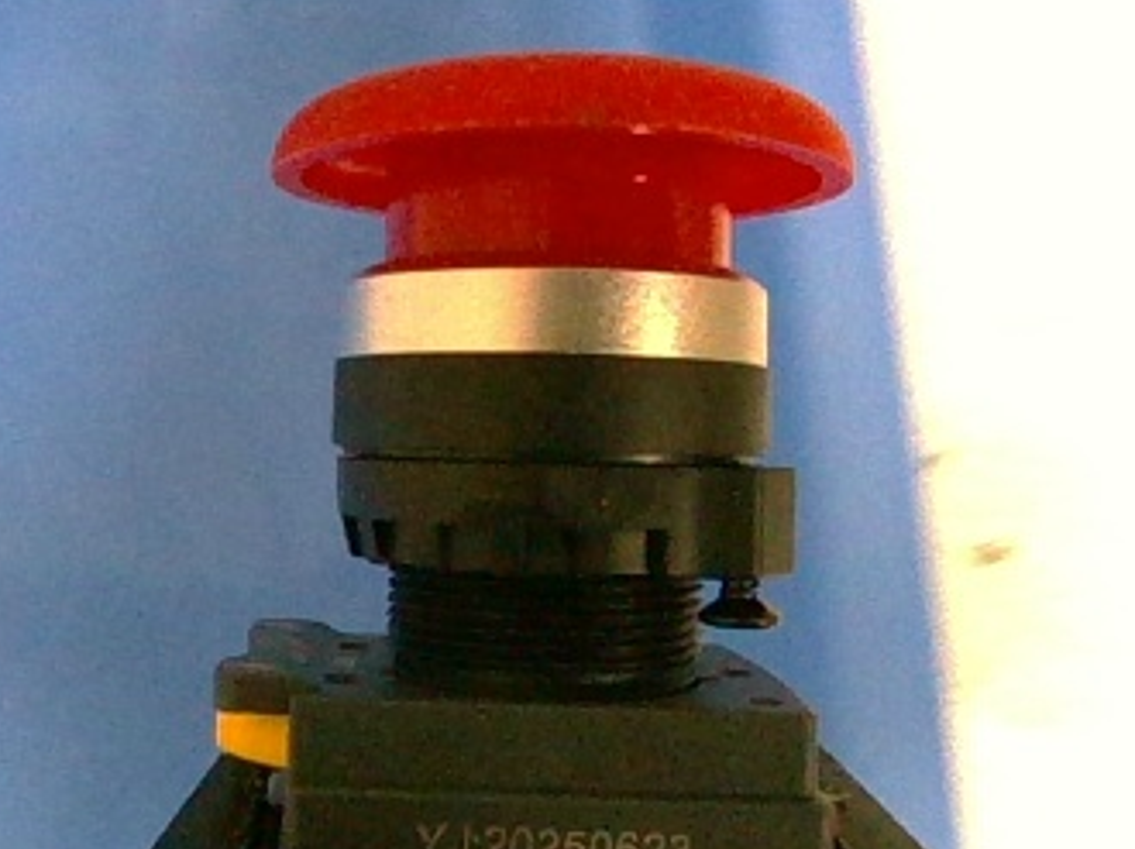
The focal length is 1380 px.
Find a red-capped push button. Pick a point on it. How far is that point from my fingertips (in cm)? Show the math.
Where the fingertips would meet: at (504, 732), depth ≈ 10.2 cm
Red-capped push button: at (503, 163), depth ≈ 8.1 cm
Forward = object depth − fingertip depth = 8.1 − 10.2 = -2.1 cm
Right of the fingertips ≈ -0.2 cm
Down from the fingertips ≈ -3.8 cm
Total distance = √(forward² + right² + down²) = √((-2.1)² + (-0.2)² + (-3.8)²) = 4.3 cm
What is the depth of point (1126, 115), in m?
0.222
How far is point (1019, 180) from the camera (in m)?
0.216
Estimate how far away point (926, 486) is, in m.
0.202
